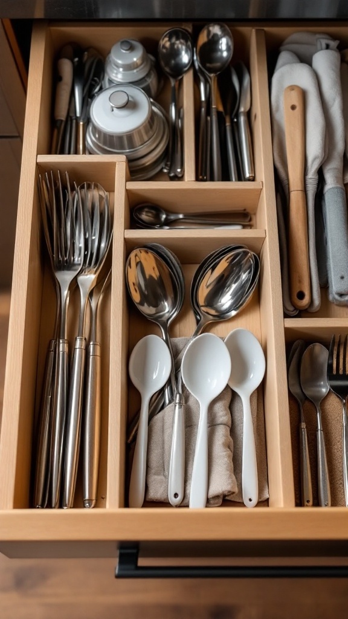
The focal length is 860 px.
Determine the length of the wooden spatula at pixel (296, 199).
160 mm.
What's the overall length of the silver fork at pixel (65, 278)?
236 mm.
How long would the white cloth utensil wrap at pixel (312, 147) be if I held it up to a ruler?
191 mm.
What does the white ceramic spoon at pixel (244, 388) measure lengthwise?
123 mm.
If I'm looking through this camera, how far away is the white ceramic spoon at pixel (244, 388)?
595 mm.
